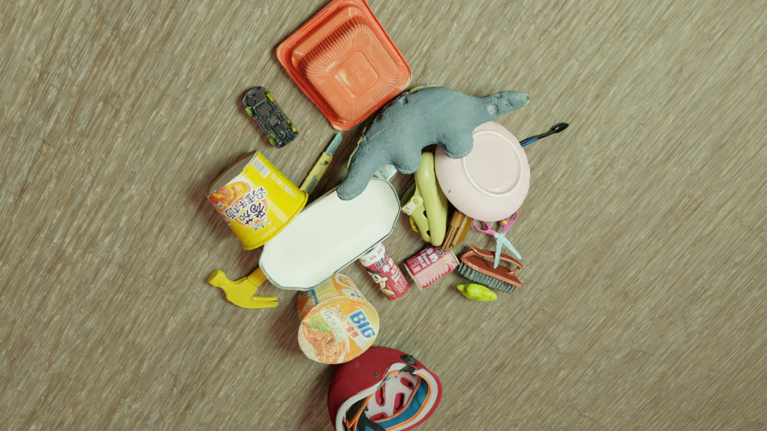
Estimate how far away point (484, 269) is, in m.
1.09
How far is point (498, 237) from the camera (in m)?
1.09
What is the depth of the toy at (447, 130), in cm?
90.5
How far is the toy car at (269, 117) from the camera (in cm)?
87.8
